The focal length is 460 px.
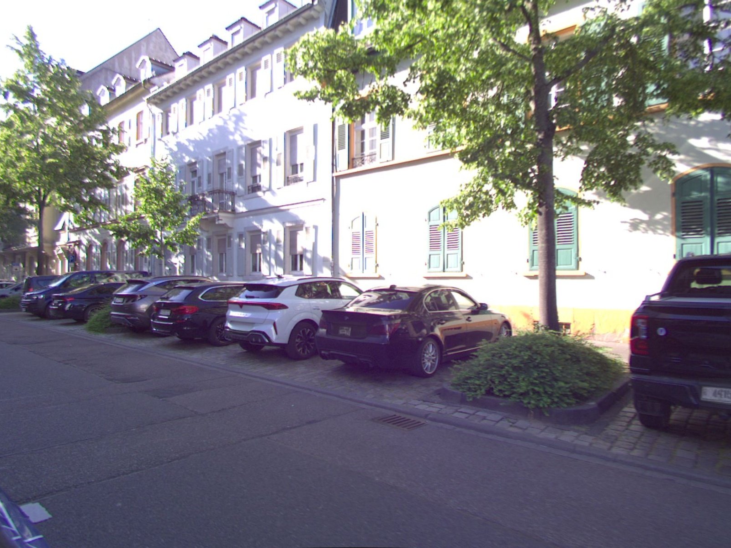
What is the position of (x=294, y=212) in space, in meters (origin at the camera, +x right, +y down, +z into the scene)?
(-2.78, -2.36, 17.90)

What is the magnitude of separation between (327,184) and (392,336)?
36.0 feet

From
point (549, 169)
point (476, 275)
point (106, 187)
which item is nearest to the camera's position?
point (549, 169)

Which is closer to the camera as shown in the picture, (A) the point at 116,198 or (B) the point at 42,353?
(B) the point at 42,353

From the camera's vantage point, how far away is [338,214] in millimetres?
16386

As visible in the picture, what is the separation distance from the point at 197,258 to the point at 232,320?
587 inches

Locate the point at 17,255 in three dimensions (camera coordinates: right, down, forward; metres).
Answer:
(-34.53, -1.78, 44.59)

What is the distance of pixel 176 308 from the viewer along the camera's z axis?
398 inches

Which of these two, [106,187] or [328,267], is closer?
[328,267]

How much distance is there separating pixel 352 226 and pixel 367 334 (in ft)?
31.1

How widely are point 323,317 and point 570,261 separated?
23.0ft

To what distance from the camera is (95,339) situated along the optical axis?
11967 millimetres

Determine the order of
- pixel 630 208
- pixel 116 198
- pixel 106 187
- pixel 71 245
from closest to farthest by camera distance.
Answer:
pixel 630 208, pixel 106 187, pixel 116 198, pixel 71 245

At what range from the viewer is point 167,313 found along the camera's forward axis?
10.1 m

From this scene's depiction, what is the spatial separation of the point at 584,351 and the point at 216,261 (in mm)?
18763

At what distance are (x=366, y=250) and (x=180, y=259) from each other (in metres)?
12.5

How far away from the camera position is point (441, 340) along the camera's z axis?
7.44 m

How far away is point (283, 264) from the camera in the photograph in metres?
18.4

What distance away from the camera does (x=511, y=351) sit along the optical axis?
31.1ft

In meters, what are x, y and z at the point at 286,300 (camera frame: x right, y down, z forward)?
(-1.49, 0.49, 8.52)

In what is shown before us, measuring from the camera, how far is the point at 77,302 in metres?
15.4

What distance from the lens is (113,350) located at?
9.92m

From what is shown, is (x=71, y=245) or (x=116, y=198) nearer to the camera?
(x=116, y=198)
